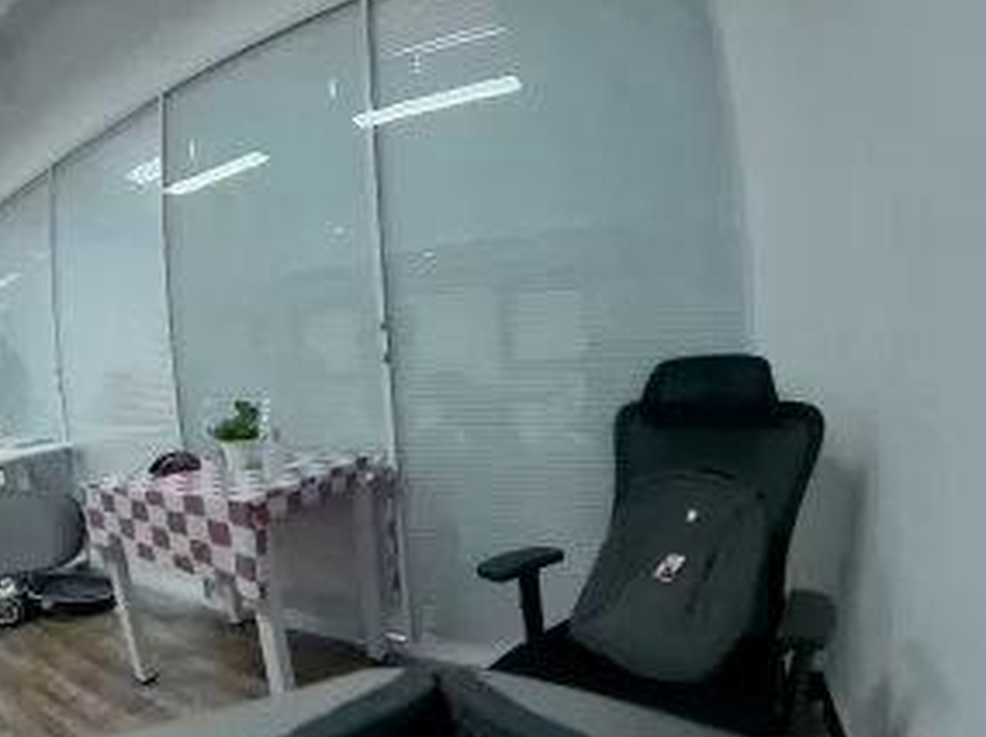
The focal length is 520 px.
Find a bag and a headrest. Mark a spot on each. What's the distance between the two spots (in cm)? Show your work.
Bag: at (669, 603), depth: about 97.1 cm
Headrest: at (700, 389), depth: about 126.1 cm
Gap across the image: about 49.3 cm
Depth gap = 126.1 - 97.1 = 29.0 cm
Total distance = sqrt(gap across the image^2 + depth gap^2) = sqrt(49.3^2 + 29.0^2) = 57.2 cm
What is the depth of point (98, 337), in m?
2.375
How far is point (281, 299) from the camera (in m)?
1.861
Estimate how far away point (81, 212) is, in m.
2.349
